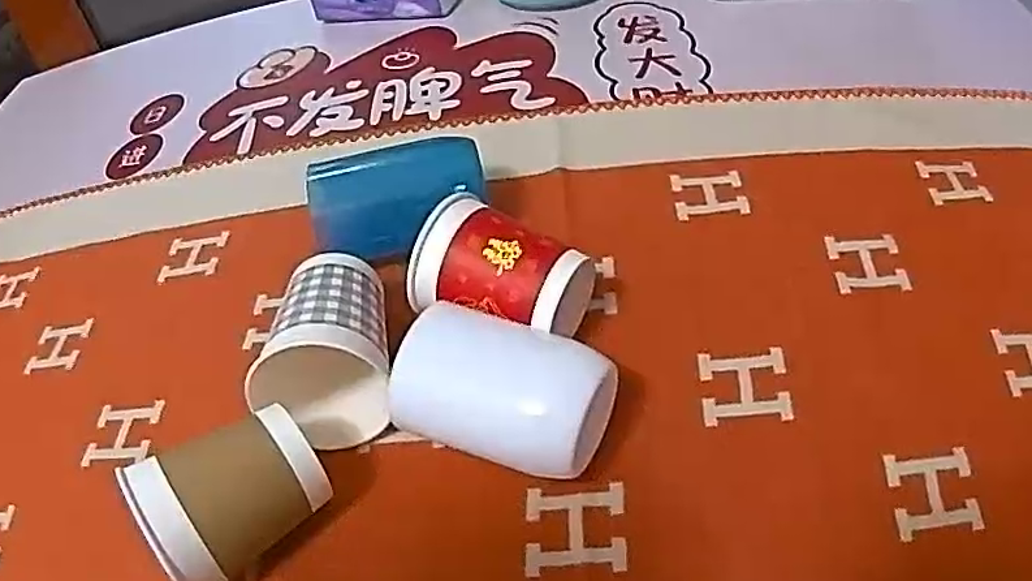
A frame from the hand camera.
[request] Which way should the brown paper cup at (223, 495) slide to get closer to the centre of the photo, right or left?
[reply] right
[request] If I tell a helper to swap the white cup at (512, 395) with the brown paper cup at (223, 495), in which direction would they carry the white cup at (512, 395) across the image, right or left?
[reply] left
